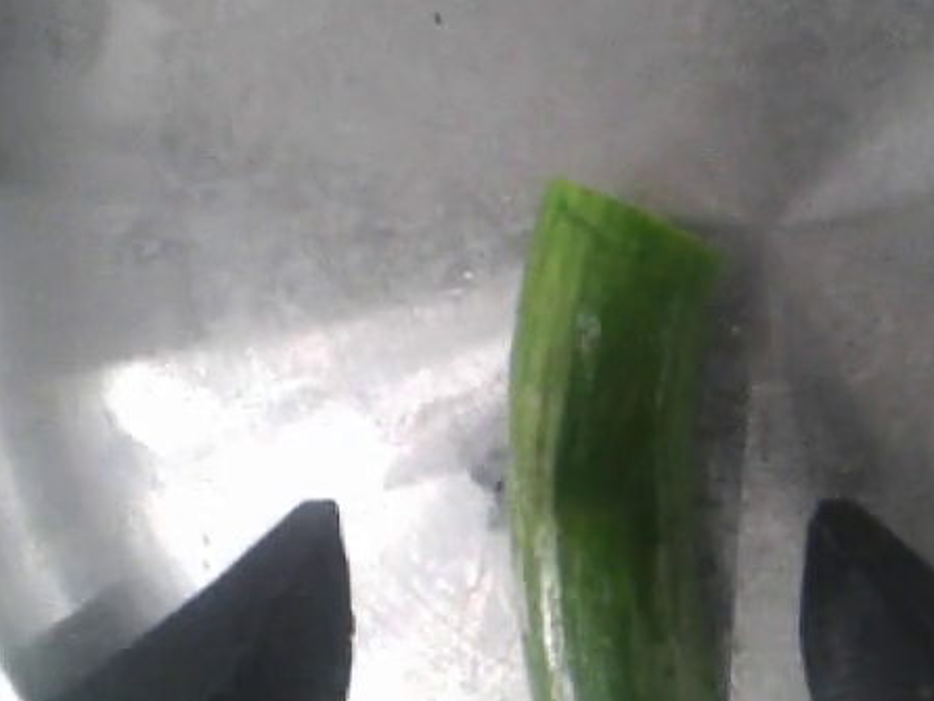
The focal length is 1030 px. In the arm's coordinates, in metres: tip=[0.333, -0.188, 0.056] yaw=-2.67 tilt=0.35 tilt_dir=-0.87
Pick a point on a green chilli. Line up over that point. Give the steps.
Green chilli: pixel (618, 515)
Going straight down, the gripper lands at: (580, 567)
Offset right in the picture ~ 0.005 m
Offset up in the picture ~ 0.006 m
Picture right, in the arm's axes = (cos(yaw), sin(yaw)) = (cos(-2.67), sin(-2.67)) = (-0.891, -0.454)
Picture up, in the arm's axes = (-sin(yaw), cos(yaw)) = (0.454, -0.891)
Move = offset right * picture right + offset up * picture up = 0.005 * (-0.891, -0.454) + 0.006 * (0.454, -0.891) = (-0.002, -0.008) m
New position = tip + move = (0.333, -0.188) + (-0.002, -0.008) = (0.331, -0.196) m
Length of the move = sqrt((-0.002)**2 + (-0.008)**2) = 0.008 m
Lined up already (within 0.02 m)? 0.008 < 0.02, so yes
